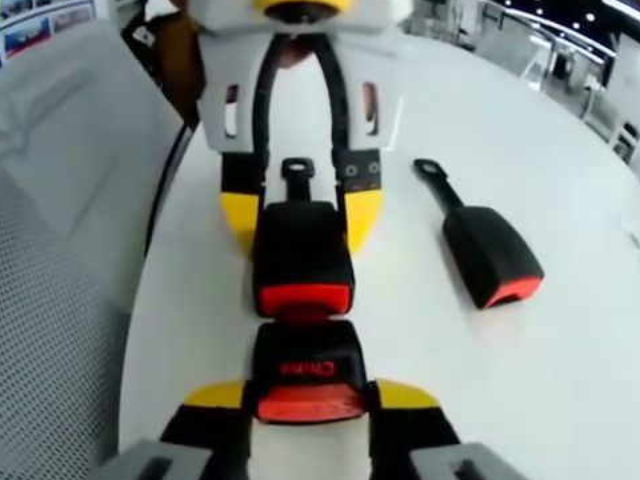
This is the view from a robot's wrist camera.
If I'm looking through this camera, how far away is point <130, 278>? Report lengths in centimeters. 17.9 centimeters
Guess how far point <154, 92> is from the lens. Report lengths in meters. 0.249 meters
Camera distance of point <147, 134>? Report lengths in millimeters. 232 millimeters
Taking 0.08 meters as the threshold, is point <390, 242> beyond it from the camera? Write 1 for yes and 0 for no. 1
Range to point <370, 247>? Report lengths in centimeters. 18.2 centimeters
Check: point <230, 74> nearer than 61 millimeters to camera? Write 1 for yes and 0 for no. 0
